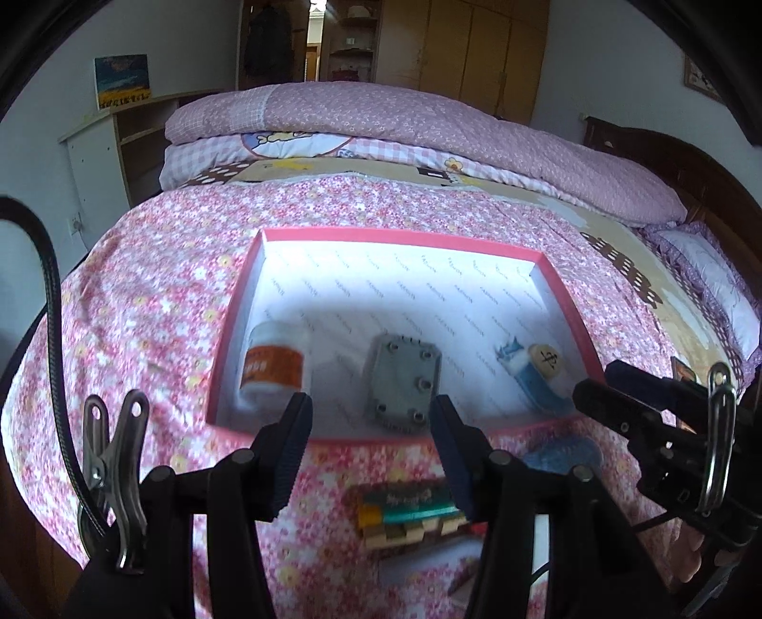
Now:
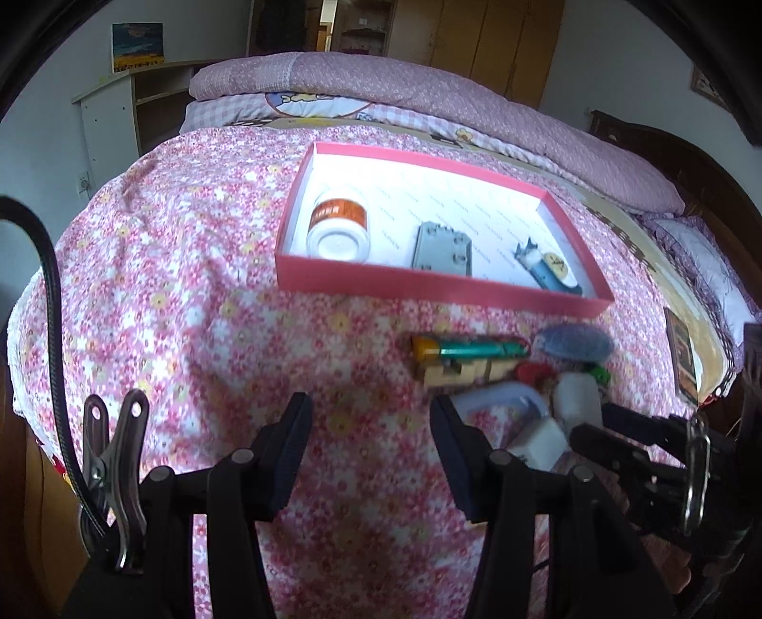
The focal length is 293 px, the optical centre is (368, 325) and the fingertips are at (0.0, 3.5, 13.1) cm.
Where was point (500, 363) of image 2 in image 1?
[453, 520]
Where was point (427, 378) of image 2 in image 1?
[369, 543]
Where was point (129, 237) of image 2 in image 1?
[87, 356]
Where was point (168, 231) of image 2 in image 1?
[121, 350]
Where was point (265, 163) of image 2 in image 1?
[217, 250]
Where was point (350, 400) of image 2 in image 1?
[297, 556]
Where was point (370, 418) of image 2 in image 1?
[316, 572]
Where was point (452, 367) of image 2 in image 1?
[399, 529]
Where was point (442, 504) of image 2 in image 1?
out of view
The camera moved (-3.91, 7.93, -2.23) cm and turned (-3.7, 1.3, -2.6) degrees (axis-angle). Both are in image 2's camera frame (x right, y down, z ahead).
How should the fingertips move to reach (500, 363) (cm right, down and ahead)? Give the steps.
Match in image 1: (453, 520)
Lens distortion: too large to triangulate
Depth by eye ≈ 16.1 cm
Right of the camera ≈ 7.9 cm
Down from the camera ≈ 2.2 cm
From the fingertips = (right, down, depth) - fingertips = (7.9, 2.2, 16.1) - (0.0, 3.5, 13.1) = (7.9, -1.3, 3.0) cm
Between the fingers? no
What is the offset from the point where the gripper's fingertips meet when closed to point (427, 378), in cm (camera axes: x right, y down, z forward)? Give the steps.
Match in image 1: (369, 543)
Lens distortion: too large to triangulate
Depth by eye ≈ 15.2 cm
Right of the camera = (x - centre x) * depth / focal length = (427 - 368) * 15.2 / 293 = 3.1 cm
Down from the camera = (y - centre y) * depth / focal length = (378 - 325) * 15.2 / 293 = 2.7 cm
From the fingertips = (right, down, depth) - fingertips = (3.1, 2.7, 15.2) - (0.0, 3.5, 13.1) = (3.1, -0.8, 2.1) cm
Between the fingers? no
